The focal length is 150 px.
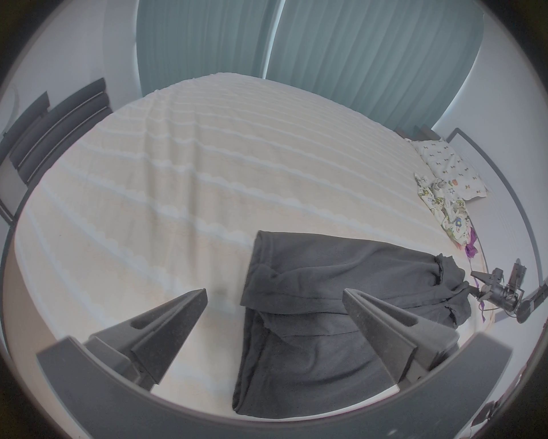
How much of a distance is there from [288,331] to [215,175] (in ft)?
0.739

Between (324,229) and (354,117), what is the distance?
903 mm

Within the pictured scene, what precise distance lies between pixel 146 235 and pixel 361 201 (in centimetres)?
35.6

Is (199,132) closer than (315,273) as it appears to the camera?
No

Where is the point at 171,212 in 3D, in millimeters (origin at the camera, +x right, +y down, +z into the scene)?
(-133, -9, 170)

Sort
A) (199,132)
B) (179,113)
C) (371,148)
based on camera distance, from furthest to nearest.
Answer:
(371,148), (179,113), (199,132)

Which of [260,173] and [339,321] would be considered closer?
[339,321]

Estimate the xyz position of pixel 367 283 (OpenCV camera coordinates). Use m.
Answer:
(0.130, 0.088, 0.174)

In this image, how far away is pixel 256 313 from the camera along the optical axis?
0.127 meters

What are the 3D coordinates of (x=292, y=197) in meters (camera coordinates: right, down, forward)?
(0.030, -0.035, 0.228)

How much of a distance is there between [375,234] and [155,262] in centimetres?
32.8

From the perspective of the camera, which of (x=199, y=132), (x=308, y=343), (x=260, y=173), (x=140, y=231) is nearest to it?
(x=308, y=343)

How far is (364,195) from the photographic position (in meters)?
0.283

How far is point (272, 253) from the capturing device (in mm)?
164

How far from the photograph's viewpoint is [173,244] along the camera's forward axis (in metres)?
0.149

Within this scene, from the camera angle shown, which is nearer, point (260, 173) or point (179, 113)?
point (260, 173)

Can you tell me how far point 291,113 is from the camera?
449 millimetres

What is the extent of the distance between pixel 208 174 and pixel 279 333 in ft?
0.744

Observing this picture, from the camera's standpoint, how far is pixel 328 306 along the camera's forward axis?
5.56 inches

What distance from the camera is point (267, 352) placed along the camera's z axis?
10.7cm

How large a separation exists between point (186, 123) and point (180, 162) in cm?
15.9

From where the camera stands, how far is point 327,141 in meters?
0.381

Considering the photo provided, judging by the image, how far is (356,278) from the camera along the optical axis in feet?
0.570
